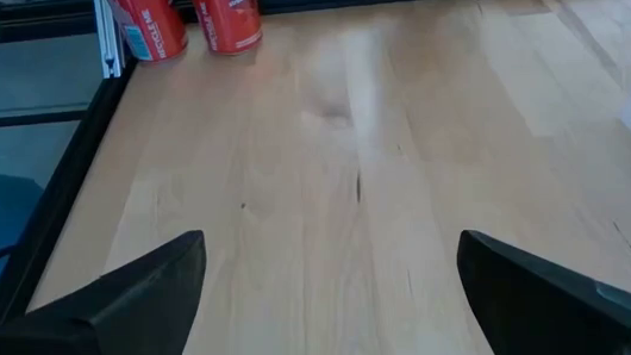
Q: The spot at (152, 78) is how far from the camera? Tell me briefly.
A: Around 417 mm.
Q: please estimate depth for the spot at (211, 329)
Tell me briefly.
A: About 232 mm.
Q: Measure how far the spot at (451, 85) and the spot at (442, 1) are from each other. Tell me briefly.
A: The distance is about 167 mm.
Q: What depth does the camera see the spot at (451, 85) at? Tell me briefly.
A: The spot at (451, 85) sits about 370 mm away.
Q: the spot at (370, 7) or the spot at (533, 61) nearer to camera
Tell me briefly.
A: The spot at (533, 61) is closer to the camera.
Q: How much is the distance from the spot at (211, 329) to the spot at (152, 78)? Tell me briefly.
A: Roughly 297 mm in a straight line.
